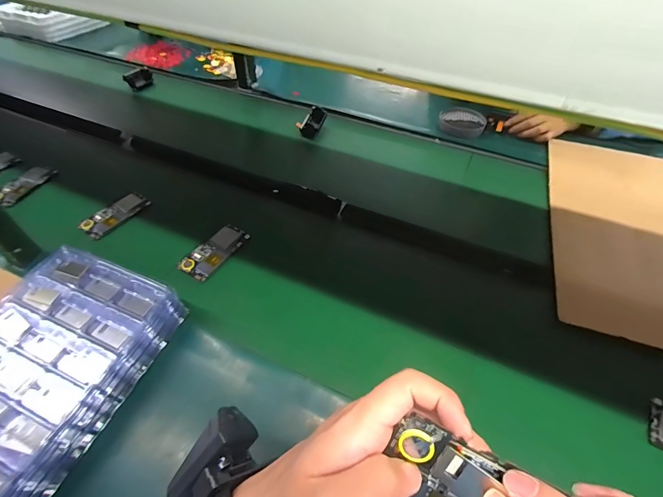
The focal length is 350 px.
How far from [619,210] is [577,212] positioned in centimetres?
8.5

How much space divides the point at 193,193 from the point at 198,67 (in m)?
0.464

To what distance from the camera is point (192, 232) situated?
0.994m

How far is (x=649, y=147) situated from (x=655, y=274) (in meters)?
0.530

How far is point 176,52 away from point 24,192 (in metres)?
0.690

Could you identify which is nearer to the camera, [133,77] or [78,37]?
[133,77]

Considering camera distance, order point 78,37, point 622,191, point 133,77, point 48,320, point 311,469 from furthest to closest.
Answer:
point 78,37
point 133,77
point 622,191
point 48,320
point 311,469

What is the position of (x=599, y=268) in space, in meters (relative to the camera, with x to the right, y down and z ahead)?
(0.458, 0.034, 0.594)

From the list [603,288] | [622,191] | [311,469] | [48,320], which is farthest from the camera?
[622,191]

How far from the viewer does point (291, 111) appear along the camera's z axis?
1.037 m

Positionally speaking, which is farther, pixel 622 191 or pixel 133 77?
pixel 133 77

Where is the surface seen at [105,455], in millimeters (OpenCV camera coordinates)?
(-283, 259, 435)

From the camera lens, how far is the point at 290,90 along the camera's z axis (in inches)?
39.79

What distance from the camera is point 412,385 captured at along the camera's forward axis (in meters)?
0.203

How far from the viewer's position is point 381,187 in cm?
73.9

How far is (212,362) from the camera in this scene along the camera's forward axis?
0.484 metres

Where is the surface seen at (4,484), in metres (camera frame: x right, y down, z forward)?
(-0.322, 0.233, 0.344)

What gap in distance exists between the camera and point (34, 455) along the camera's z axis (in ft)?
1.192

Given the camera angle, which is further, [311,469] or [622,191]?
[622,191]

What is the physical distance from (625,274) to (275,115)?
0.917 m

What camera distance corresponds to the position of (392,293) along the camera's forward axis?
2.168 ft

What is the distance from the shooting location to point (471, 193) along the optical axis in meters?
0.710

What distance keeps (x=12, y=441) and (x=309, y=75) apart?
38.39 inches
